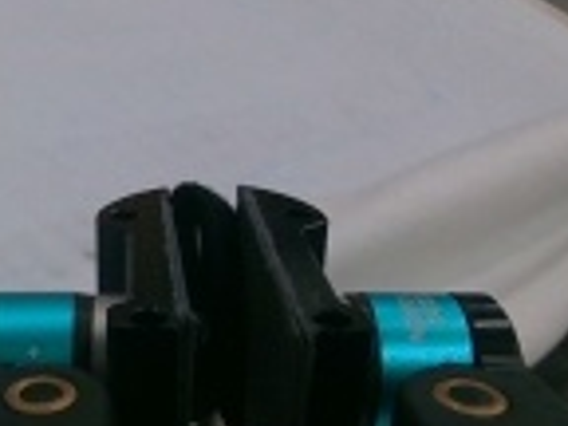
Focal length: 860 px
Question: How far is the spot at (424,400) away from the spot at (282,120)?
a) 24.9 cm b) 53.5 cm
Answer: a) 24.9 cm

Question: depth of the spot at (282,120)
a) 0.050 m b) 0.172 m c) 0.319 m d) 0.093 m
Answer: c) 0.319 m

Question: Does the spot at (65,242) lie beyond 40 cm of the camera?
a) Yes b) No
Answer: b) No

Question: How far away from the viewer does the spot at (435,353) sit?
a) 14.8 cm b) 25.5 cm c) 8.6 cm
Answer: c) 8.6 cm

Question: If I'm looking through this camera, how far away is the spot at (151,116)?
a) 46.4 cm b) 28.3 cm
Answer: b) 28.3 cm

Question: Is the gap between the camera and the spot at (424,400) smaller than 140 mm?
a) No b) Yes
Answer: b) Yes

